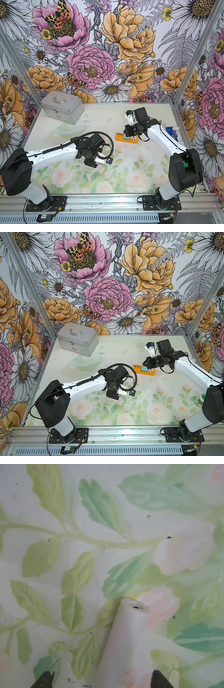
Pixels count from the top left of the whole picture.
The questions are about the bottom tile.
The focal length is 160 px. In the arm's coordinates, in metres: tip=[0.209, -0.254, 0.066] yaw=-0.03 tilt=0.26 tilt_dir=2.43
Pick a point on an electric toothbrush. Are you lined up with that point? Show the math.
Electric toothbrush: pixel (122, 646)
Going straight down, the gripper lands at: (112, 642)
Offset right in the picture ≈ 0.009 m
Offset up in the picture ≈ 0.000 m
Picture right, in the arm's axes = (cos(yaw), sin(yaw)) = (cos(-0.03), sin(-0.03)) = (1.000, -0.030)
Picture up, in the arm's axes = (-sin(yaw), cos(yaw)) = (0.030, 1.000)
Move = offset right × picture right + offset up × picture up = 0.009 × (1.000, -0.030) + 0.000 × (0.030, 1.000) = (0.009, 0.000) m
New position = tip + move = (0.209, -0.254) + (0.009, 0.000) = (0.218, -0.254) m
Length of the move = √(0.009² + 0.000²) = 0.009 m
Lined up (within 0.02 m)? 0.009 < 0.02, so yes
